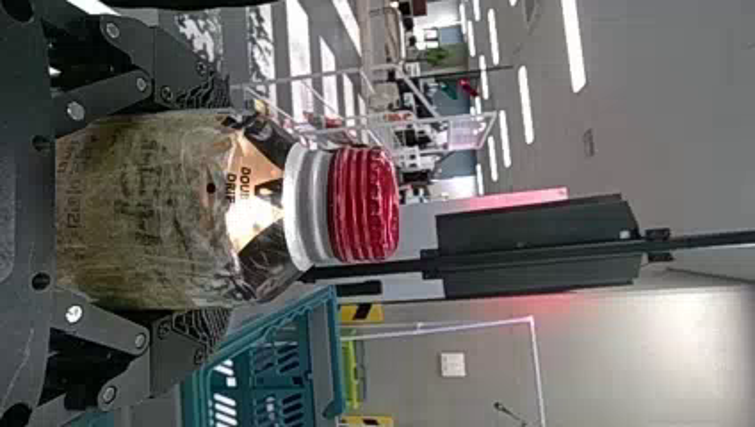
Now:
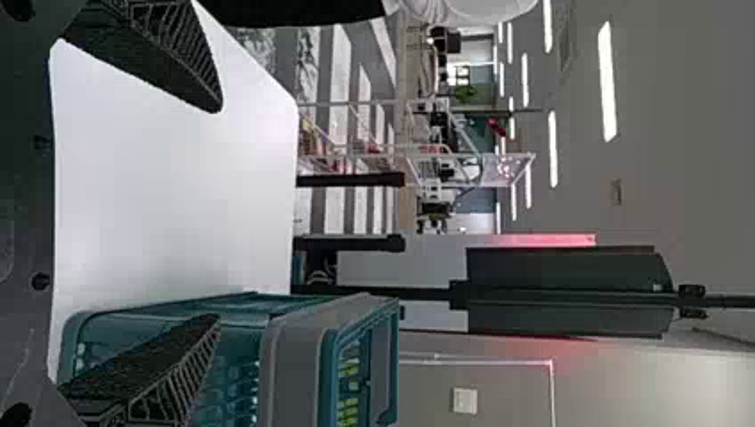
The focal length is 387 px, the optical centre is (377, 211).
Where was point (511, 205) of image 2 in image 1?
[491, 165]
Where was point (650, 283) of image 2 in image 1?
[618, 232]
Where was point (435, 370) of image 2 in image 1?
[420, 339]
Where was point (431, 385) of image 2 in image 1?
[418, 352]
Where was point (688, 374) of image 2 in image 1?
[662, 314]
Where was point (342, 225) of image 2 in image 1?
hidden
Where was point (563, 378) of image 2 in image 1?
[544, 332]
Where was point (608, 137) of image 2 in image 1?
[576, 88]
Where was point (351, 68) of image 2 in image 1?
[310, 40]
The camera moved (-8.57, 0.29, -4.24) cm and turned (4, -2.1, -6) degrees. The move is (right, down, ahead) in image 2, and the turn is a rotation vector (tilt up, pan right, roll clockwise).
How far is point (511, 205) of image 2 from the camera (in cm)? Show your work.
Same point in image 1: (491, 165)
Lens distortion: small
Corrected for the turn = (491, 165) rotated by (-4, 2.1, 6) degrees = (509, 205)
Disparity in x = 509 − 511 = -2 px, too small to triangulate
Estimated depth ≈ 623.3 cm
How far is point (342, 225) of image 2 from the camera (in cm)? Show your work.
Same point in image 1: hidden, so can't triangulate
Estimated depth ≈ 396.5 cm
